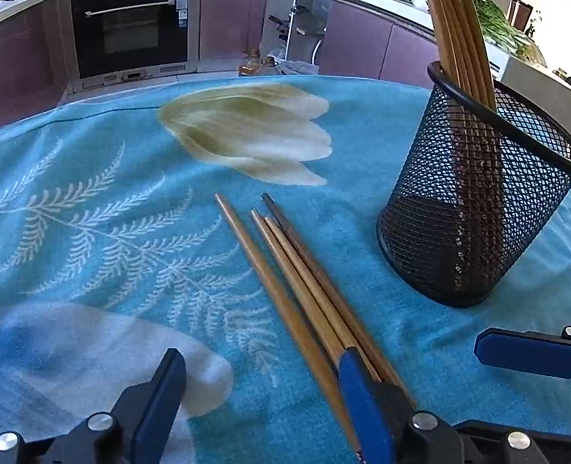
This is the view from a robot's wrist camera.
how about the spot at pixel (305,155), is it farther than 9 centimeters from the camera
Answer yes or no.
Yes

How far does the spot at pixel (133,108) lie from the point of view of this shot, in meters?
Close to 0.223 meters.

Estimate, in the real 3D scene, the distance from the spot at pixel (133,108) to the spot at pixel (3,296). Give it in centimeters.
~16.1 centimeters

